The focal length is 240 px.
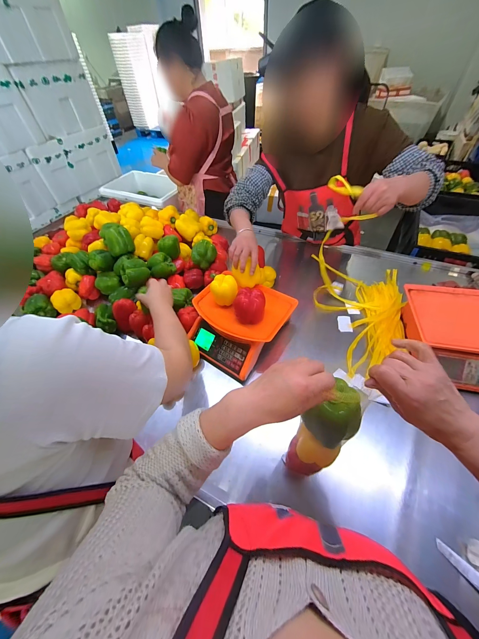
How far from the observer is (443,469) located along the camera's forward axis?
548 mm

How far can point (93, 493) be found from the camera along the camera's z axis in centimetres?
36.7

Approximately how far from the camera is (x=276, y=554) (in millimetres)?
243

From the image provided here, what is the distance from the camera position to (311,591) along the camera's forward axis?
20.8cm

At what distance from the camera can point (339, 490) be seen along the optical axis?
0.580 m

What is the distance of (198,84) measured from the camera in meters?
1.141

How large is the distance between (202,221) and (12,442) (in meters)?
1.134

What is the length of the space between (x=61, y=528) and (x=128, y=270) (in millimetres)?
715

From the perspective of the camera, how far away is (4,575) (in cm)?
31.1

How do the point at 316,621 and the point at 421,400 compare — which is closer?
the point at 316,621

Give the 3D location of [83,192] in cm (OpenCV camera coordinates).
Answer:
(-116.0, -94.6, 177.9)

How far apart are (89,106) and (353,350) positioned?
2.277 metres

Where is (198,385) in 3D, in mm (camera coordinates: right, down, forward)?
(-148, 237, 866)

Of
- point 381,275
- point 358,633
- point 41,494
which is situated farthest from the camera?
point 381,275

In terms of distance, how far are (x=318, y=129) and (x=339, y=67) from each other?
143mm

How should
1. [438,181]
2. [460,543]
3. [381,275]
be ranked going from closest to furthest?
[460,543] → [438,181] → [381,275]

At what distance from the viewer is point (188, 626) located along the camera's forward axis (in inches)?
6.59

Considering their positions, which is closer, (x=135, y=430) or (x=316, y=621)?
(x=316, y=621)

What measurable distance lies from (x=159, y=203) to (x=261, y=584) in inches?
65.54

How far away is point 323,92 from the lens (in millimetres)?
695

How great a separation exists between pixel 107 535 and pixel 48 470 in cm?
11.1

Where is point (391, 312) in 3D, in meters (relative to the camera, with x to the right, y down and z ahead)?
(0.534, -0.024, 0.839)

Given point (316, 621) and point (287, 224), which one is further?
point (287, 224)
